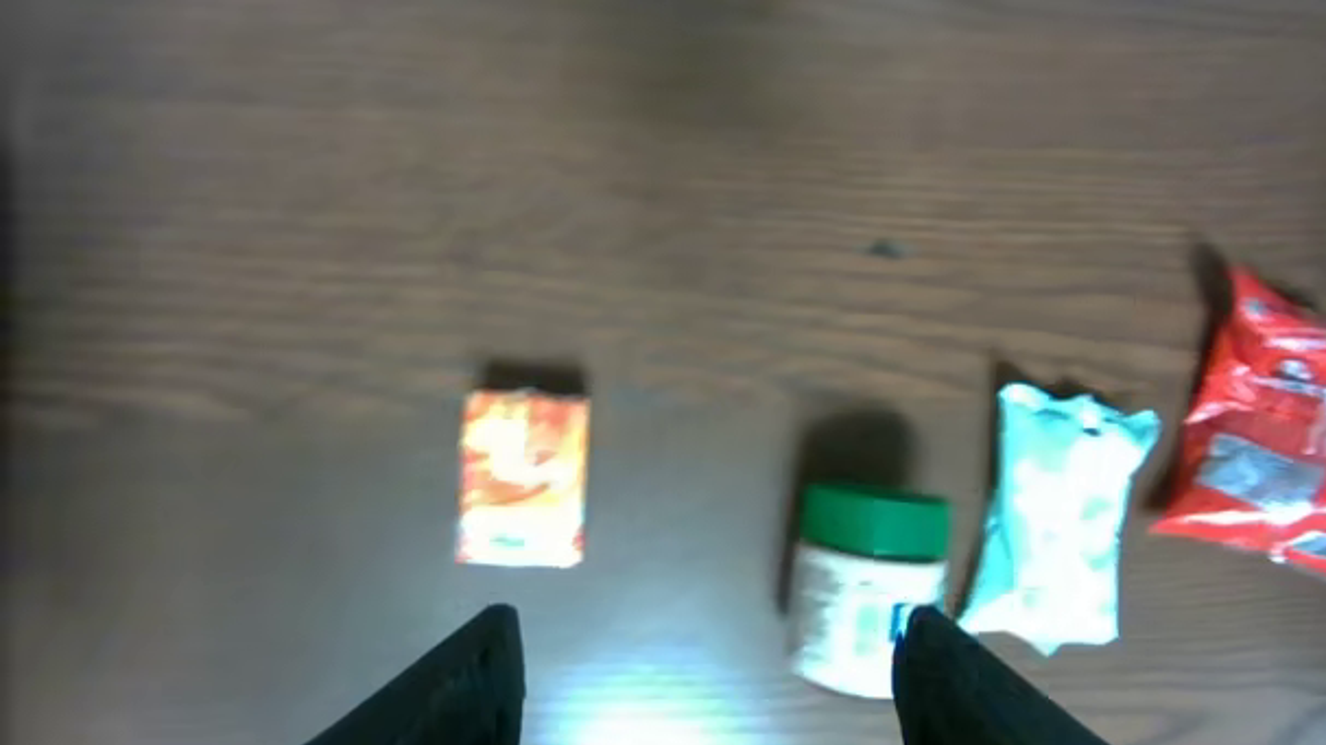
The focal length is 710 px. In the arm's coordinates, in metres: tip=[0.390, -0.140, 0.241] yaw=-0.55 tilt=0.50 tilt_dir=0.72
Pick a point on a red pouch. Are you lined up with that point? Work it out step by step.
Red pouch: pixel (1289, 438)
Where the gripper would land: (619, 475)
Error right in the image ~ 0.330 m
Error up in the image ~ 0.020 m
Image right, in the arm's axes = (cos(yaw), sin(yaw)) = (cos(-0.55), sin(-0.55)) = (0.853, -0.523)
Image up, in the arm's axes = (-sin(yaw), cos(yaw)) = (0.523, 0.853)
Move = error right * image right + error up * image up = 0.330 * (0.853, -0.523) + 0.020 * (0.523, 0.853) = (0.292, -0.156) m
New position = tip + move = (0.390, -0.140) + (0.292, -0.156) = (0.682, -0.296) m
Distance to move = sqrt(0.292**2 + (-0.156)**2) = 0.331 m
Lined up (within 0.02 m)? 0.331 >= 0.02, so no
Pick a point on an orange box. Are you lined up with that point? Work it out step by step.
Orange box: pixel (521, 424)
Where the gripper would land: (619, 475)
Error right in the image ~ -0.044 m
Error up in the image ~ 0.024 m
Image right, in the arm's axes = (cos(yaw), sin(yaw)) = (cos(-0.55), sin(-0.55)) = (0.853, -0.523)
Image up, in the arm's axes = (-sin(yaw), cos(yaw)) = (0.523, 0.853)
Move = error right * image right + error up * image up = -0.044 * (0.853, -0.523) + 0.024 * (0.523, 0.853) = (-0.025, 0.043) m
New position = tip + move = (0.390, -0.140) + (-0.025, 0.043) = (0.365, -0.097) m
Distance to move = sqrt((-0.025)**2 + 0.043**2) = 0.050 m
Lined up (within 0.02 m)? 0.050 >= 0.02, so no
